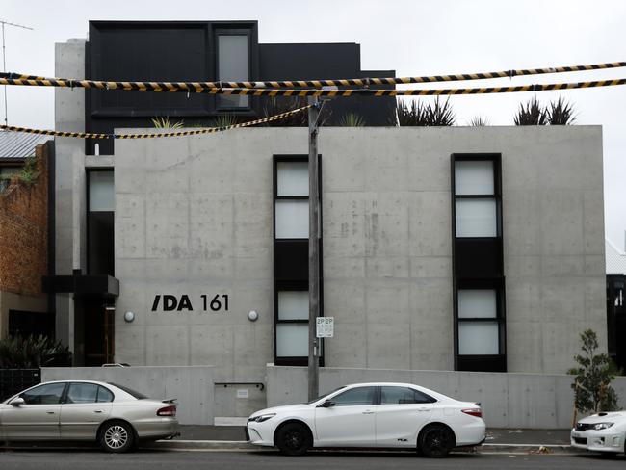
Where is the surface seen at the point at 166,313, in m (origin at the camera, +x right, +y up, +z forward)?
(-3.73, -1.99, 24.56)

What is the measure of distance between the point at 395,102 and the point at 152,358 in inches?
440

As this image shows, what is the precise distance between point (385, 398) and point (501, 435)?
446 cm

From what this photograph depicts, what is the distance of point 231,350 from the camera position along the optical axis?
24.5 meters

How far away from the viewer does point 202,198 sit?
82.0 ft

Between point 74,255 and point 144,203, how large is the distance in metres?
2.91

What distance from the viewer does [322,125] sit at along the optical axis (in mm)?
27266

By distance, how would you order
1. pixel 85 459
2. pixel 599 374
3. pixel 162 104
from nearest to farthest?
1. pixel 85 459
2. pixel 599 374
3. pixel 162 104

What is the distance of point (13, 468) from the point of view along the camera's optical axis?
48.7 feet

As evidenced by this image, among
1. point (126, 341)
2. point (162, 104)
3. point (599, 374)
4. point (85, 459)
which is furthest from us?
point (162, 104)

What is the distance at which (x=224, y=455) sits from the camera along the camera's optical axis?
58.0ft

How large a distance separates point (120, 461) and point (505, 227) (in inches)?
500

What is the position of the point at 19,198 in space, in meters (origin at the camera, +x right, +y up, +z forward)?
(-8.29, 1.02, 27.36)

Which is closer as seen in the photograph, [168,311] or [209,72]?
[168,311]

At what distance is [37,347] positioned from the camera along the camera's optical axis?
2341cm

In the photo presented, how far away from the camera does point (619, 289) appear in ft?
140

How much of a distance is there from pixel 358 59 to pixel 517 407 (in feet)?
42.8

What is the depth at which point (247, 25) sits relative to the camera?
29.4 meters

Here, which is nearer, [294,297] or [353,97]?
[294,297]

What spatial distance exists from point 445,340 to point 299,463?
9.32 m

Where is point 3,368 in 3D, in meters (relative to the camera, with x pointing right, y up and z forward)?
(-7.27, -3.13, 22.72)

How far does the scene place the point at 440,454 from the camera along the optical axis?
1744 cm

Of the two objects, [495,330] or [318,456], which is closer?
[318,456]
